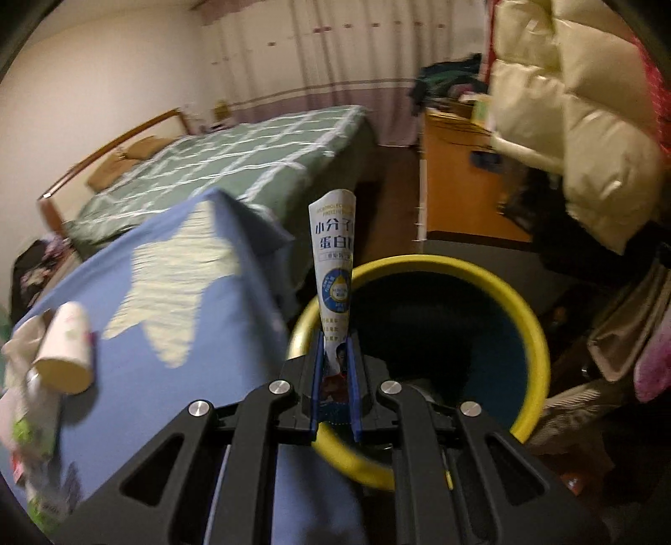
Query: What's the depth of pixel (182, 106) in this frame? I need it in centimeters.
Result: 217.5 centimeters
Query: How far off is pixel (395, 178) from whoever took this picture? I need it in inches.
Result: 80.9 inches
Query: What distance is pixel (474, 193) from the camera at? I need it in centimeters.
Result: 58.7 centimeters
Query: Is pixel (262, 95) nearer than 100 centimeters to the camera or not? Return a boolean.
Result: false
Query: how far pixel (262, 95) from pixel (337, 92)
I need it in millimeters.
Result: 916 millimeters
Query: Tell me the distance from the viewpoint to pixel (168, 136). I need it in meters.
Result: 2.096 meters
